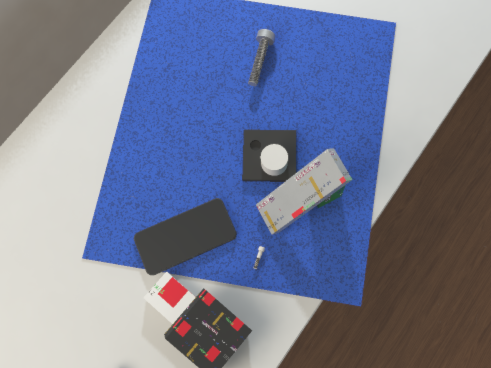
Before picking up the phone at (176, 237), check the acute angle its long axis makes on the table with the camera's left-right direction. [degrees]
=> 24
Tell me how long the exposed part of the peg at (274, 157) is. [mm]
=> 29
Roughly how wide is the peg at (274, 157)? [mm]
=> 42
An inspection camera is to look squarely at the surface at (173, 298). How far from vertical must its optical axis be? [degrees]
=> 0
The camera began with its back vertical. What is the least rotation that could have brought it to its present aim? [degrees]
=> 74
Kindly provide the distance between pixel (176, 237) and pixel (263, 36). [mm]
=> 356
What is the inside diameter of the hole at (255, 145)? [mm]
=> 18
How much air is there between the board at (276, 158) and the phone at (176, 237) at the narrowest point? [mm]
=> 44
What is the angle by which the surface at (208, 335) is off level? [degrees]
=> 16
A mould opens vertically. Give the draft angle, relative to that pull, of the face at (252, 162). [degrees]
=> 90
